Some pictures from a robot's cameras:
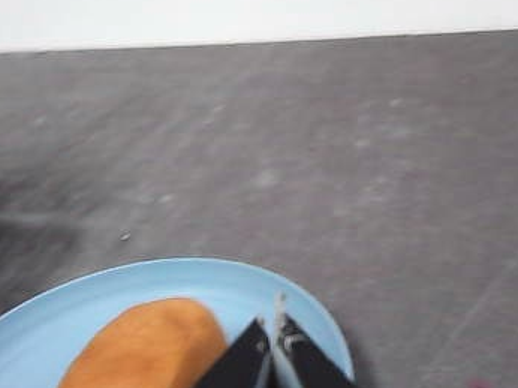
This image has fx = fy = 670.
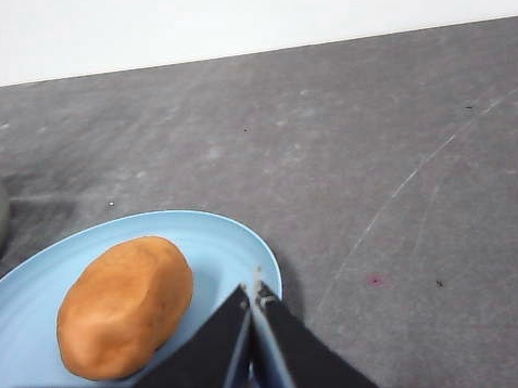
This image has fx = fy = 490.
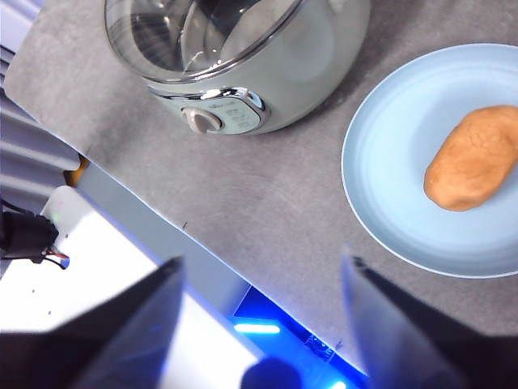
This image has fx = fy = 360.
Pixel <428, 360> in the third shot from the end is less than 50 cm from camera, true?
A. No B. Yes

B.

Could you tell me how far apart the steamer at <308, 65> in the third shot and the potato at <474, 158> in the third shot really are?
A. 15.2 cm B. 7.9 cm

A.

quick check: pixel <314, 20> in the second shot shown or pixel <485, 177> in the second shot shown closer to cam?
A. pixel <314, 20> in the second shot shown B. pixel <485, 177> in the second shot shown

B.

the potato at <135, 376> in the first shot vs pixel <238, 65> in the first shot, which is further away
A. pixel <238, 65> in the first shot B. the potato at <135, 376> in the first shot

A.

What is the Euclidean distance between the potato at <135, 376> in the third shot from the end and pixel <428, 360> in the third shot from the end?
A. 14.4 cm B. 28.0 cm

A.

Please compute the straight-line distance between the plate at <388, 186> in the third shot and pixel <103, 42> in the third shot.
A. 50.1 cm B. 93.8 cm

A.

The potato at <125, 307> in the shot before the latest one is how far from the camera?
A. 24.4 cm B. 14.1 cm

A.

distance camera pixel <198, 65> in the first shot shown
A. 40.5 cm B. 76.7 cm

B.

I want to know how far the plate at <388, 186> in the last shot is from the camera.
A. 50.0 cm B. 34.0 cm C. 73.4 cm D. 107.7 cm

B.

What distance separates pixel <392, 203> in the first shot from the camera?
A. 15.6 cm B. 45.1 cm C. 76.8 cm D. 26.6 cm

B.

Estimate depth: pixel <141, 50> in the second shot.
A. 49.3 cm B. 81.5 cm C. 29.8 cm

B.

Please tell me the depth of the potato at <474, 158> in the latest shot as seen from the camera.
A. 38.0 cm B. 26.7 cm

B.

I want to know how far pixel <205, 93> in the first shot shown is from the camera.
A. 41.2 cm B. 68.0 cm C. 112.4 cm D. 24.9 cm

B.

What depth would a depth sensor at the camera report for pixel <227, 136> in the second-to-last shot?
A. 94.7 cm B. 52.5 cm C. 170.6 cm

B.

